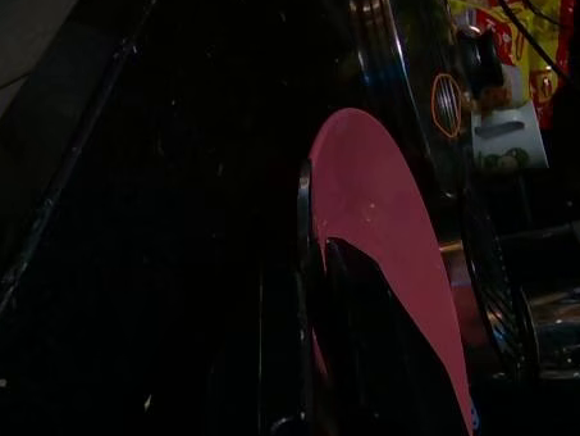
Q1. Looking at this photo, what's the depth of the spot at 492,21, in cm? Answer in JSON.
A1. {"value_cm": 55.5}

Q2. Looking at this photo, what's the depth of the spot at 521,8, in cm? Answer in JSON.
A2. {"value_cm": 57.4}

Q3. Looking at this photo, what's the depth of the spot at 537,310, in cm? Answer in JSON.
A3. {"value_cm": 41.5}

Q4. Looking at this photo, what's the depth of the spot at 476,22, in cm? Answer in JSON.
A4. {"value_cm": 55.3}

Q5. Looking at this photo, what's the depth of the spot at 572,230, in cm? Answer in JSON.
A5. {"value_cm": 49.1}

